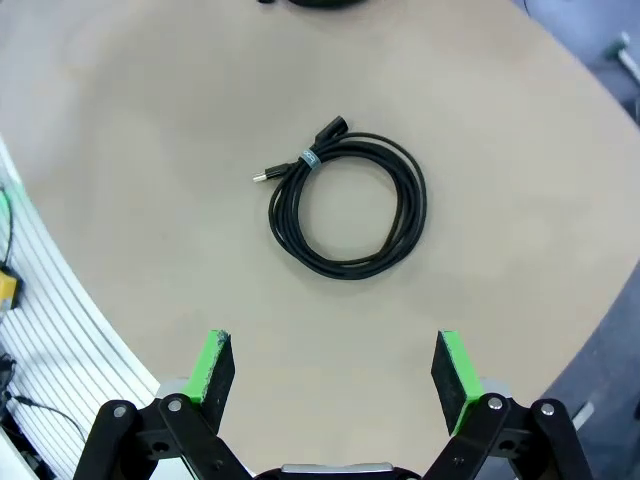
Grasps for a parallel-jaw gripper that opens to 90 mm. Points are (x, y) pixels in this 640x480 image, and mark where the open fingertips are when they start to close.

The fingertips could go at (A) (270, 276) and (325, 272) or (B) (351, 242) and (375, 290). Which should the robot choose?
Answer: B

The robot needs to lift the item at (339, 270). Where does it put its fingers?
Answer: [[260, 220], [313, 208]]

